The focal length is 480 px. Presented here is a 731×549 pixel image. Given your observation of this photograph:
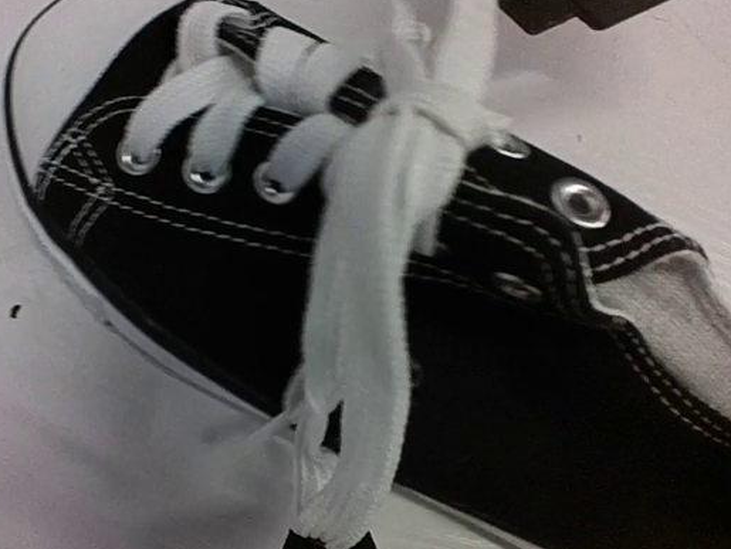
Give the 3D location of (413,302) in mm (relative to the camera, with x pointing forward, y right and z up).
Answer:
(89, 9, -5)

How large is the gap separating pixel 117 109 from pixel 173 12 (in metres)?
0.03

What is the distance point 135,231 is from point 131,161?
0.01 metres

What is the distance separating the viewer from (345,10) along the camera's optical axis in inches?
6.08

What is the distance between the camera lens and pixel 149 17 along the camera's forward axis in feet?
0.33

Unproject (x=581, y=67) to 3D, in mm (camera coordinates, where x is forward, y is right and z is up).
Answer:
(149, 77, 73)

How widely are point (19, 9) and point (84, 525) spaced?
0.22 m

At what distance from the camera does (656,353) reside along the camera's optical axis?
0.08 meters

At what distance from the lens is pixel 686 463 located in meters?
0.07

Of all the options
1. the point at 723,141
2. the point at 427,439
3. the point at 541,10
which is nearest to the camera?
the point at 427,439

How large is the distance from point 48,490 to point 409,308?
11.1 centimetres

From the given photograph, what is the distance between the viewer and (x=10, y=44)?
155mm

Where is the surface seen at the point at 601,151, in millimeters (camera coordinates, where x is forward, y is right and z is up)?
(139, 76, 39)

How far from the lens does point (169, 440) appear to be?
0.11m

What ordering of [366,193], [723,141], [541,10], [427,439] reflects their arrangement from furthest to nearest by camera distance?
[723,141] > [541,10] > [427,439] > [366,193]

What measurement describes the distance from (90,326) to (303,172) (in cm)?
8.2

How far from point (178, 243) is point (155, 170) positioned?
0.02m

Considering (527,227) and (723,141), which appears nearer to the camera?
(527,227)

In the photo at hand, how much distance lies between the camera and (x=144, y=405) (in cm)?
11.4

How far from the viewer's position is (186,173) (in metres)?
0.09

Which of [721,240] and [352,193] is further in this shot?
[721,240]

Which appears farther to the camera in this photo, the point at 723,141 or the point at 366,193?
the point at 723,141

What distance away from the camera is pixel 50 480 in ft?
0.35
